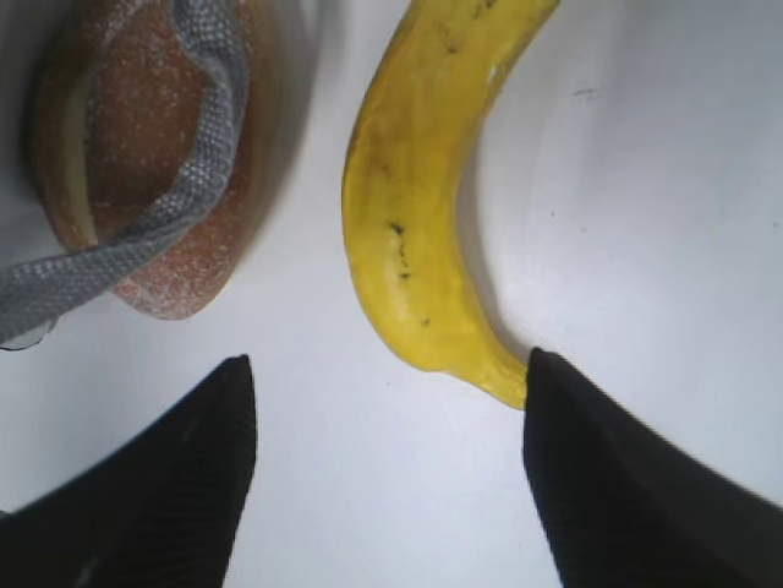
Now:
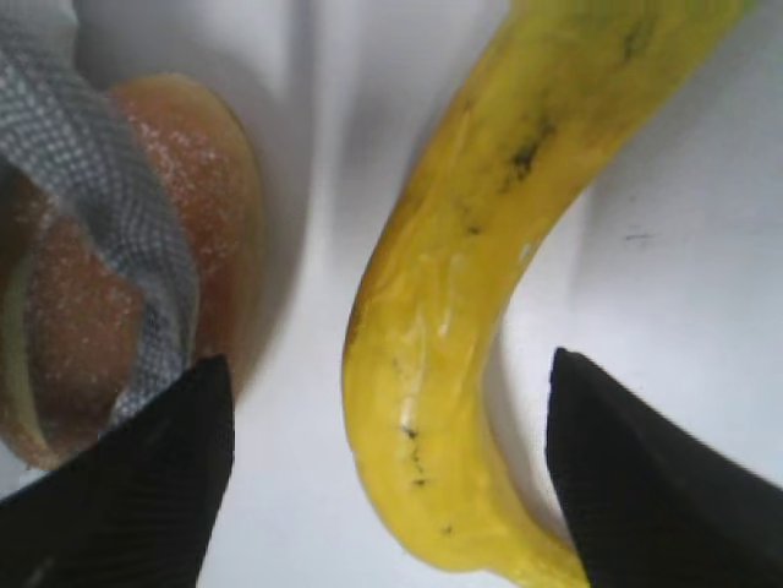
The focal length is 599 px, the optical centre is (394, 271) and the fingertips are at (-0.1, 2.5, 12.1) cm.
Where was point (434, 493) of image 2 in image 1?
[416, 286]
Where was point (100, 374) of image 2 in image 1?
[149, 157]
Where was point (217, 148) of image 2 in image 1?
out of view
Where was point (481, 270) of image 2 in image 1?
[457, 86]
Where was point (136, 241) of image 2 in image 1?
[204, 30]
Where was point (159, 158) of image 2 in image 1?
out of view
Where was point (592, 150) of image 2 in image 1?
out of view
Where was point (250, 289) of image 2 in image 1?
[266, 121]
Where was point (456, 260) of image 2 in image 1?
[437, 77]
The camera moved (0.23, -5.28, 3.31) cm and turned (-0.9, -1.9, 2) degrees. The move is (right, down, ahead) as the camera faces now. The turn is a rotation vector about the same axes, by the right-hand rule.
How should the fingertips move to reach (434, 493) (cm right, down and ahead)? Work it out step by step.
In image 1: (416, 286)
Lens distortion: small
Corrected for the turn = (416, 286) rotated by (0.9, 1.9, -2) degrees = (436, 275)
Parallax in y = 275 - 493 = -218 px
Pixels from centre = 275 - 271 = 4 px
Depth = (focal length * move down - pixels from centre * move ahead) / parallax = (599 * (-5.28) - 4 * 3.31) / (-218) = (-3162.72 - 13.24) / (-218) = -3175.96 / (-218) = 14.6 cm
Right of the camera = (x - centre x) * depth / focal length = (434 - 394) * 14.6 / 599 = 1.0 cm
Down from the camera = (y - centre y) * depth / focal length = (493 - 271) * 14.6 / 599 = 5.4 cm
Offset = (right, down, depth) - fingertips = (1.0, 5.4, 14.6) - (-0.1, 2.5, 12.1) = (1.1, 2.9, 2.5) cm
Between the fingers? no
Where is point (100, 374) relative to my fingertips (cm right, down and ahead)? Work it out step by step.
In image 1: (149, 157)
Lens distortion: small
Corrected for the turn = (149, 157) rotated by (0.9, 1.9, -2) degrees = (167, 157)
Parallax in y = 157 - 374 = -217 px
Pixels from centre = 157 - 271 = -114 px
Depth = (focal length * move down - pixels from centre * move ahead) / parallax = (599 * (-5.28) - (-114) * 3.31) / (-217) = (-3162.72 - (-377.34)) / (-217) = -2785.38 / (-217) = 12.8 cm
Right of the camera = (x - centre x) * depth / focal length = (100 - 394) * 12.8 / 599 = -6.3 cm
Down from the camera = (y - centre y) * depth / focal length = (374 - 271) * 12.8 / 599 = 2.2 cm
Offset = (right, down, depth) - fingertips = (-6.3, 2.2, 12.8) - (-0.1, 2.5, 12.1) = (-6.2, -0.3, 0.7) cm
Between the fingers? no
